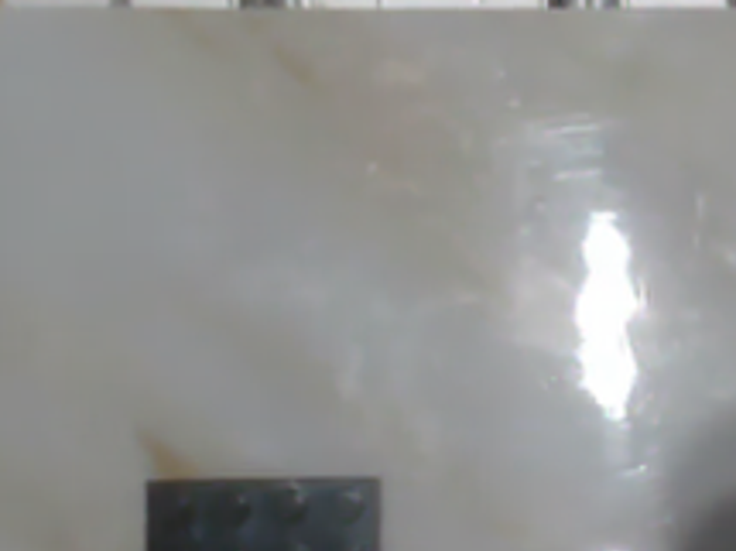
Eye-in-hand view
Prompt: From this vantage point, how far off is the spot at column 706, row 200?
Response: 22.1cm

Prompt: Estimate the real-world distance between the spot at column 720, row 494 and the spot at column 306, row 244.
Response: 7.0cm

Prompt: how far apart the spot at column 532, row 395 and the spot at column 706, row 200
Response: 3.8cm

Prompt: Compute the depth of the spot at column 248, row 501 in camera coordinates.
Response: 22.6cm

Prompt: Say whether the spot at column 443, row 90 is located less than 13cm from the camera that shot this.
Response: no

